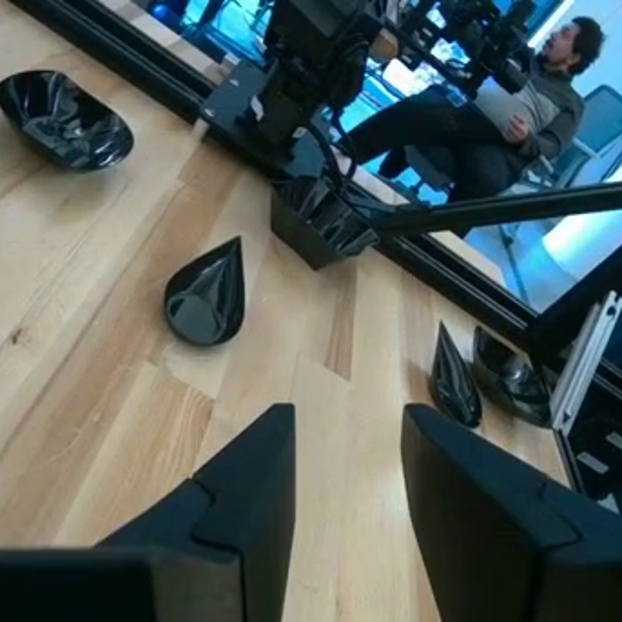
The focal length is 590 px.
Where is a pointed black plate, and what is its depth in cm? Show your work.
Pixel: (205, 287)
Edge pixels: (165, 291), (243, 291)
Apparent span = 243 − 165 = 78 px
Real span ≈ 4.9 cm
Depth = focal length × real span / apparent span = 590 × 4.9 / 78 = 37.1 cm
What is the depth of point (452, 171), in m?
2.652
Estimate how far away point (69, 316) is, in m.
0.301
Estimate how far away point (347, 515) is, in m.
0.321
